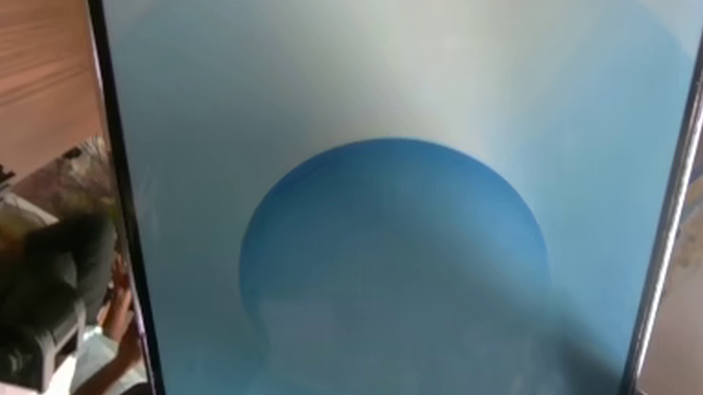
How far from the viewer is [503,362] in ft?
0.263

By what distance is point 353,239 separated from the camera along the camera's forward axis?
7.6 cm

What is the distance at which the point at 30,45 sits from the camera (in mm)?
513

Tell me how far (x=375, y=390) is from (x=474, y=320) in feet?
0.057

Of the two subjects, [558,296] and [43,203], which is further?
[43,203]

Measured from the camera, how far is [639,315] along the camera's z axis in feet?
0.251

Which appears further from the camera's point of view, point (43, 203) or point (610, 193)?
point (43, 203)

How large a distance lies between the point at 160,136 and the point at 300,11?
0.073 ft

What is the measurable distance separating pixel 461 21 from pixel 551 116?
15 mm

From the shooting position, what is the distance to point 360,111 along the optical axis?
0.070m

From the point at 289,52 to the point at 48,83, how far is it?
611mm

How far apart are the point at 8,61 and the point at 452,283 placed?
1.729 feet

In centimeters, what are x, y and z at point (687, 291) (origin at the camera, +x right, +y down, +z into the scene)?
(156.1, 43.5, 265.3)

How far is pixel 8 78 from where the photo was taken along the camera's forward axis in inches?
20.34

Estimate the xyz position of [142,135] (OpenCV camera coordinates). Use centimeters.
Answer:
(-2.5, -0.7, 7.2)

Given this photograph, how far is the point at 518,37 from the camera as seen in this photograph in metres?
0.065

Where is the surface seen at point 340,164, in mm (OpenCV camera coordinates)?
(-1, -4, 72)

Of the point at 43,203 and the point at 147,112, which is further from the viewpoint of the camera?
the point at 43,203

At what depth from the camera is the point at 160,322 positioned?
8.1cm

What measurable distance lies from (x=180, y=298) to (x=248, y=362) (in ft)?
0.042

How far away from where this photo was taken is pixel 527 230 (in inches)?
2.90
